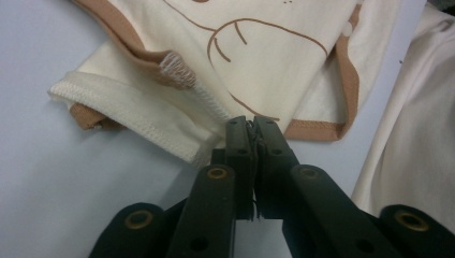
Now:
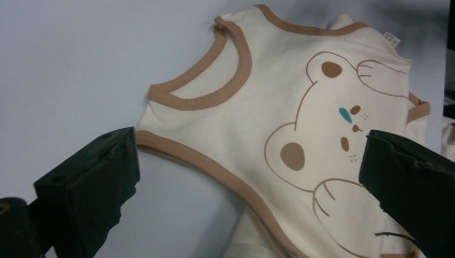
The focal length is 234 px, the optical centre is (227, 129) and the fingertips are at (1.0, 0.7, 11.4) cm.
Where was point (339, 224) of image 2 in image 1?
[243, 74]
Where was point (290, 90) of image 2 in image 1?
out of view
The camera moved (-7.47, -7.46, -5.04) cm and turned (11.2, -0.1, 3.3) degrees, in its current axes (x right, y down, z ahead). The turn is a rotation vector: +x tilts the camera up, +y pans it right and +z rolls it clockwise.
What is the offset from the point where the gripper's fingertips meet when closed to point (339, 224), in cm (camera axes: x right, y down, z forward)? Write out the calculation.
Same point in image 1: (243, 74)
Lens distortion: small
With the camera's turn undone = (243, 74) rotated by (-11.2, 0.1, -3.3) degrees = (241, 120)
Shift in y = 120 - 224 = -104 px
Pixels from centre = 120 - 129 = -9 px
Depth = (focal length * move down - pixels from centre * move ahead) / shift = (234 * (-7.46) - (-9) * (-5.04)) / (-104) = (-1745.64 - 45.36) / (-104) = -1791 / (-104) = 17.2 cm
Right of the camera = (x - centre x) * depth / focal length = (339 - 227) * 17.2 / 234 = 8.2 cm
Down from the camera = (y - centre y) * depth / focal length = (224 - 129) * 17.2 / 234 = 7.0 cm
Offset = (right, down, depth) - fingertips = (8.2, 7.0, 17.2) - (1.0, 0.7, 11.4) = (7.2, 6.3, 5.8) cm
If I closed now, would that point be between the fingertips? no
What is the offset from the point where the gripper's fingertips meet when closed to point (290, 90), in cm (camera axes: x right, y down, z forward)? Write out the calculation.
Same point in image 1: out of view, so can't triangulate
Depth by eye: about 22.7 cm
Right of the camera = (x - centre x) * depth / focal length = (290 - 227) * 22.7 / 234 = 6.1 cm
Down from the camera = (y - centre y) * depth / focal length = (90 - 129) * 22.7 / 234 = -3.8 cm
Offset = (right, down, depth) - fingertips = (6.1, -3.8, 22.7) - (1.0, 0.7, 11.4) = (5.1, -4.5, 11.3) cm
If I closed now, would that point be between the fingertips? no
